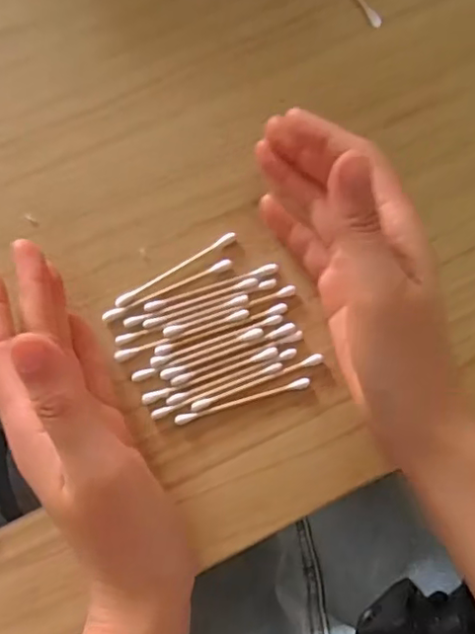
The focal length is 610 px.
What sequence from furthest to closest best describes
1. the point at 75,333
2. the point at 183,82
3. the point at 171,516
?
the point at 183,82
the point at 75,333
the point at 171,516

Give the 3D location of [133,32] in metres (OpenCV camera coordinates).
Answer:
(-0.056, -0.155, 0.335)

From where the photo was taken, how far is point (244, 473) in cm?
31.0

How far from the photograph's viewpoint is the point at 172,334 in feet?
1.028

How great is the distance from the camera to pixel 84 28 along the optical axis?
0.335 meters

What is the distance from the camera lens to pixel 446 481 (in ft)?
0.817

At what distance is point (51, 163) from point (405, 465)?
0.766 ft

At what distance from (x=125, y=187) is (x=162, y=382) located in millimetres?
105

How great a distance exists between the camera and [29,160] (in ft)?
1.064

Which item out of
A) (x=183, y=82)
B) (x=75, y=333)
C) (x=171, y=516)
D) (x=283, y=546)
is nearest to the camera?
(x=171, y=516)

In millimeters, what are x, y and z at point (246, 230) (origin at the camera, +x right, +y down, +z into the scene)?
(5, -46, 323)

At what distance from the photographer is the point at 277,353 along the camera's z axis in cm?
31.5

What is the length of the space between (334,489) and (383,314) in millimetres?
117

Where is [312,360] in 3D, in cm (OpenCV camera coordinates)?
(3.9, 2.3, 31.6)

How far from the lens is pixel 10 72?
0.329 metres

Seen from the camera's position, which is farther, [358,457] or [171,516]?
[358,457]

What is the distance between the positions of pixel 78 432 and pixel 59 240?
13.8 cm

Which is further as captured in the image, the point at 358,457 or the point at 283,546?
the point at 283,546

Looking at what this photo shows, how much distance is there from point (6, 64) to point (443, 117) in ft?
0.784

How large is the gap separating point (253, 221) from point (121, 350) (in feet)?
0.315

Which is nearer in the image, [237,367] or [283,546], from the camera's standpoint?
[237,367]

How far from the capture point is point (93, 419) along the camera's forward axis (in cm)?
21.6

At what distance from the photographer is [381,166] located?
26.2 centimetres
